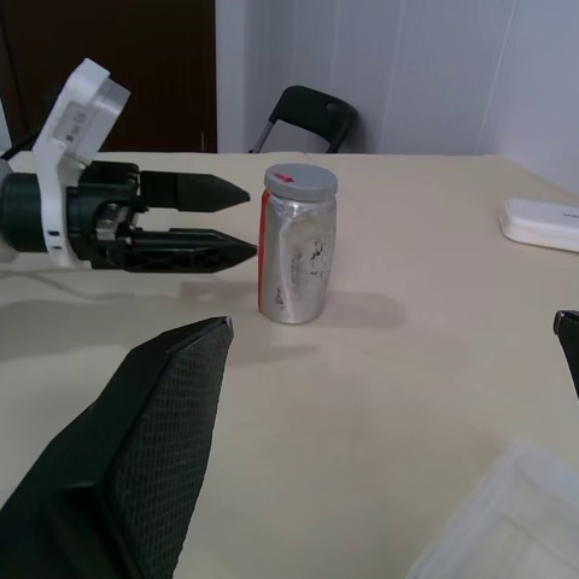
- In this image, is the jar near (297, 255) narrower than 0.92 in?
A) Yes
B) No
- B
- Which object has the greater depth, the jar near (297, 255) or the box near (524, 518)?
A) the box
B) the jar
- B
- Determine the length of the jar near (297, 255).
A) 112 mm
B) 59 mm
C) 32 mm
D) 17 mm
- A
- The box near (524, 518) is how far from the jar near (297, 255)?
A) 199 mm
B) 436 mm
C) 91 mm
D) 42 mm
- A
